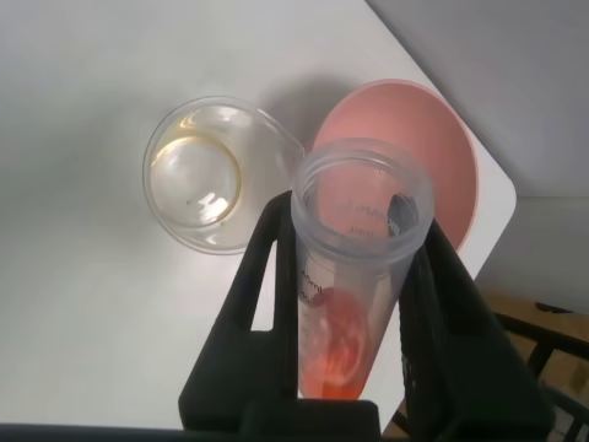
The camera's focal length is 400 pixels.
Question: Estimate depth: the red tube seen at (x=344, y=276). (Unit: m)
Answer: 0.097m or so.

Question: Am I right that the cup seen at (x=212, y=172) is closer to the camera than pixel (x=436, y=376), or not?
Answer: no

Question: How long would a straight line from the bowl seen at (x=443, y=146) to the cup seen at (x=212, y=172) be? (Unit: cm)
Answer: About 18.3cm, straight-line.

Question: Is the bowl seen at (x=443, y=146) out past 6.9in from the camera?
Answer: yes

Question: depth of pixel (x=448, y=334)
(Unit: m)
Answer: Around 0.076m.

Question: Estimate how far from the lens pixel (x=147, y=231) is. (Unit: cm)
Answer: I'd say 28.8cm.

